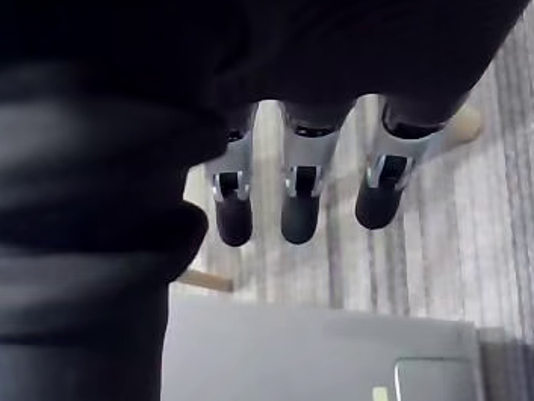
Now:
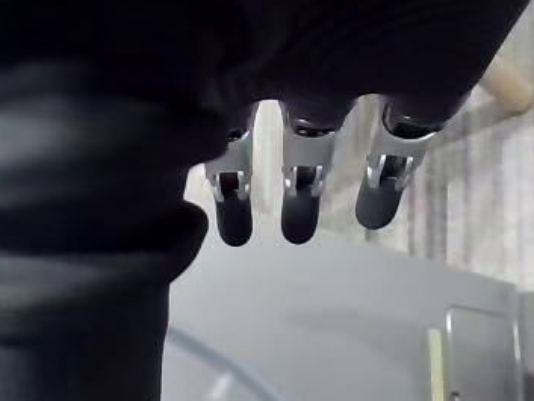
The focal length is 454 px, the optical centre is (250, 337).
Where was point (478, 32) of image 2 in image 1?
on the gripper
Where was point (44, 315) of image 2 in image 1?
on the gripper
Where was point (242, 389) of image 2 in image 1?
out of view
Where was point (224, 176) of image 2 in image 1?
on the gripper
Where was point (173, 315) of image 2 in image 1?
out of view
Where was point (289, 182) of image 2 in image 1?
on the gripper
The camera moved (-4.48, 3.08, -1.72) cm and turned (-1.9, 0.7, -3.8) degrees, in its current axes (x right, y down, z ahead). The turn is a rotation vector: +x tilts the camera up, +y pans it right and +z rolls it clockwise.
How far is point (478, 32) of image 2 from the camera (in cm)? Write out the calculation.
Match in image 1: it moves with the camera, so can't triangulate
Depth ≈ 6.8 cm
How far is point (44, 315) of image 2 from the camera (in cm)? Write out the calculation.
Match in image 1: it moves with the camera, so can't triangulate
Depth ≈ 4.8 cm
